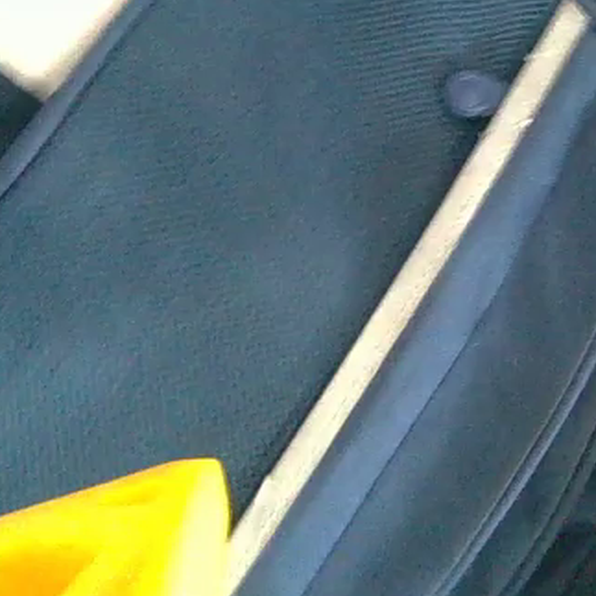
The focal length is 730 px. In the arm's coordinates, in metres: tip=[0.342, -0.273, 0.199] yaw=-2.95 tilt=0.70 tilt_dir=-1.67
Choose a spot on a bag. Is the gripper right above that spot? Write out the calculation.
Bag: pixel (275, 128)
Going straight down, the gripper lands at: (316, 438)
Error right in the image ≈ -0.015 m
Error up in the image ≈ 0.087 m
Image right, in the arm's axes = (cos(yaw), sin(yaw)) = (cos(-2.95), sin(-2.95)) = (-0.982, -0.190)
Image up, in the arm's axes = (-sin(yaw), cos(yaw)) = (0.190, -0.982)
Move = error right · image right + error up · image up = -0.015 · (-0.982, -0.190) + 0.087 · (0.190, -0.982) = (0.031, -0.083) m
New position = tip + move = (0.342, -0.273) + (0.031, -0.083) = (0.373, -0.356) m
Distance to move = √(0.031² + (-0.083)²) = 0.089 m
Lined up (within 0.02 m)? 0.089 ≥ 0.02, so no
